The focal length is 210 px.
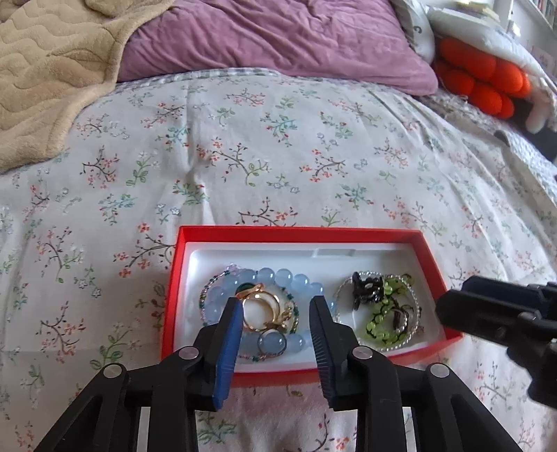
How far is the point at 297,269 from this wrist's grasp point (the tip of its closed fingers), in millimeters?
43

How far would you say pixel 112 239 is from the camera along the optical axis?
0.198 meters

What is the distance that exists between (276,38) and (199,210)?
45.0cm

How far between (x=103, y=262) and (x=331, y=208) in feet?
0.736

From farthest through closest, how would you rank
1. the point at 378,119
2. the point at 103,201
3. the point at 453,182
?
the point at 378,119, the point at 453,182, the point at 103,201

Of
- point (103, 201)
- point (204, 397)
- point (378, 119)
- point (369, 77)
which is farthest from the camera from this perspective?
point (369, 77)

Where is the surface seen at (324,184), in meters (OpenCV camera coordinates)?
(0.050, -0.054, 0.276)

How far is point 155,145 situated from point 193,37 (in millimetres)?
323

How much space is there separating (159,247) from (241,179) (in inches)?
4.41

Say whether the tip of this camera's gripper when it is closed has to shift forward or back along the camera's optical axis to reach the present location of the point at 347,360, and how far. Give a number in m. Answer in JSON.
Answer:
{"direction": "back", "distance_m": 0.059}

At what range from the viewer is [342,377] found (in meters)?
0.067

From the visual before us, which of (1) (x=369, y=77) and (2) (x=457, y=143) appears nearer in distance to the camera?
(2) (x=457, y=143)

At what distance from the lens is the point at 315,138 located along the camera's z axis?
30.9cm

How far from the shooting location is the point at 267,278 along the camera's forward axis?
0.157 m

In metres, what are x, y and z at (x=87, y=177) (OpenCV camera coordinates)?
(-0.237, -0.070, 0.246)

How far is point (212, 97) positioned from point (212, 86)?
1.91 inches

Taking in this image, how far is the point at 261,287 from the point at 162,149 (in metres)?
0.216

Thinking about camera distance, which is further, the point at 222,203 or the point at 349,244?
the point at 222,203

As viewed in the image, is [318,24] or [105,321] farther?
[318,24]

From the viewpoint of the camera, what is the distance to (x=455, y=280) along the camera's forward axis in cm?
21.6

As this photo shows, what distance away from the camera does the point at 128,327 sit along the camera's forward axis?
15.5cm

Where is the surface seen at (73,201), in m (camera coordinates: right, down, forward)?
(-0.241, -0.038, 0.227)

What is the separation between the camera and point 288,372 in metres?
0.110

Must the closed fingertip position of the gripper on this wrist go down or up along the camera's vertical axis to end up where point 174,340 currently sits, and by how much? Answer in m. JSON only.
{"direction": "down", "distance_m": 0.023}

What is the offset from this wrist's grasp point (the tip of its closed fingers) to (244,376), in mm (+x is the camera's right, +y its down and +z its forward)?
(-16, 34, -22)

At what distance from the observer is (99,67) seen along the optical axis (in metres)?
0.324

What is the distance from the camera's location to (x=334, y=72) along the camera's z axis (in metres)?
0.484
